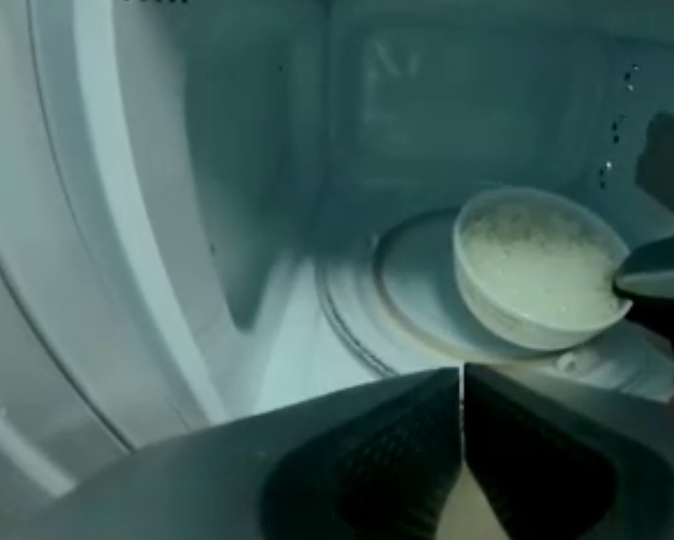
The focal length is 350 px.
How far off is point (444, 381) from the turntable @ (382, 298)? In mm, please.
roughly 125 mm
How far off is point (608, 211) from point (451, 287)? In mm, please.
roughly 200 mm
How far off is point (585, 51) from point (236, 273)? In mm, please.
roughly 347 mm
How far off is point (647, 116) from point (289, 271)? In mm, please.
roughly 315 mm
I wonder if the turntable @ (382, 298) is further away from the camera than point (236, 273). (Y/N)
Y
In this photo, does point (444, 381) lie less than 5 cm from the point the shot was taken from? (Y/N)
N
